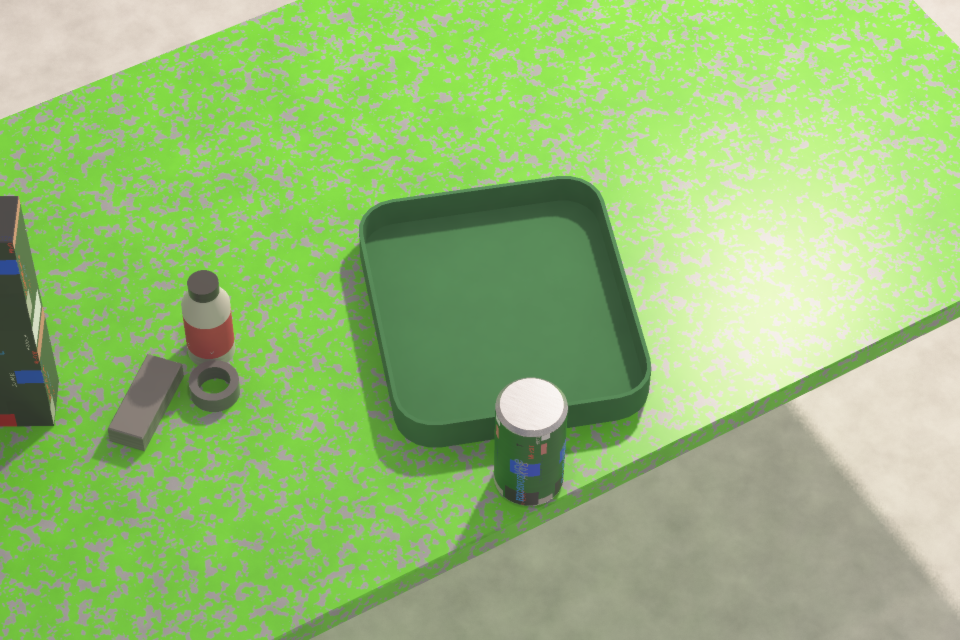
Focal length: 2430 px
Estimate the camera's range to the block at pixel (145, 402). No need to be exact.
2.3 m

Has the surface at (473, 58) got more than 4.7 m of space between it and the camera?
Nope

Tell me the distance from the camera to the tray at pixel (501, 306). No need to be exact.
2.4 m

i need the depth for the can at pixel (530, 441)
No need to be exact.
2.2 m

